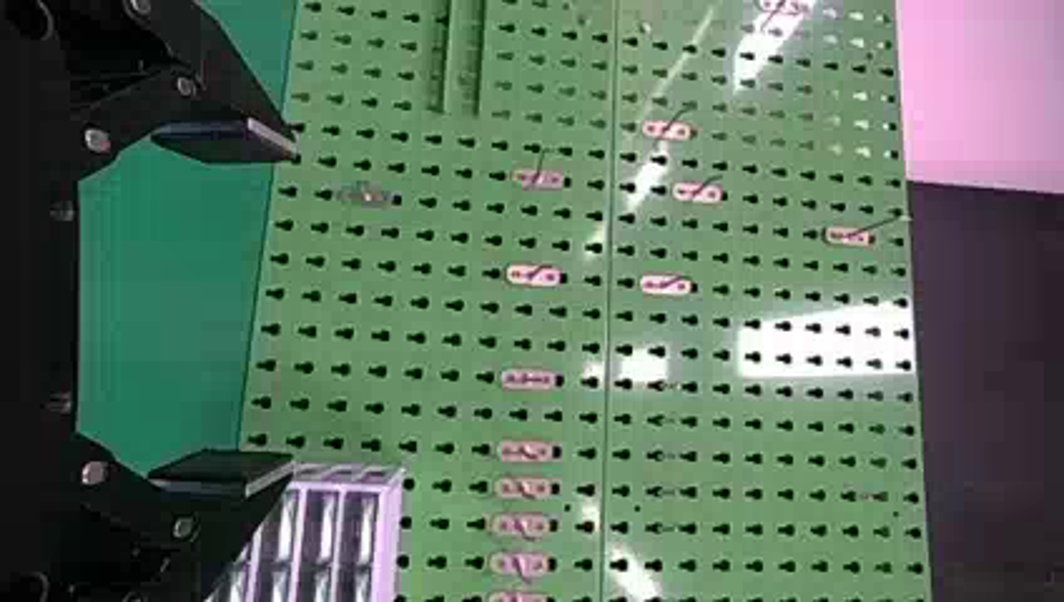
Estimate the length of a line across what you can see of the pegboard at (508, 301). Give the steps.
Real size ≈ 98.4 cm
Opposite edges: (259, 301), (909, 301)
Size in pixels = 909 - 259 = 650 px
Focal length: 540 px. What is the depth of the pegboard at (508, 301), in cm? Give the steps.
Depth = focal length · real size / size in pixels = 540 · 98.4 / 650 = 81.7 cm
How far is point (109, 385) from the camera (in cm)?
45.4
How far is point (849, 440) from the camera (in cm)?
80.8
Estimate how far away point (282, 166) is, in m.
0.78
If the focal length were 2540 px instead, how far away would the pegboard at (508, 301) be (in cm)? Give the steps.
Depth = focal length · real size / size in pixels = 2540 · 98.4 / 650 = 384.5 cm
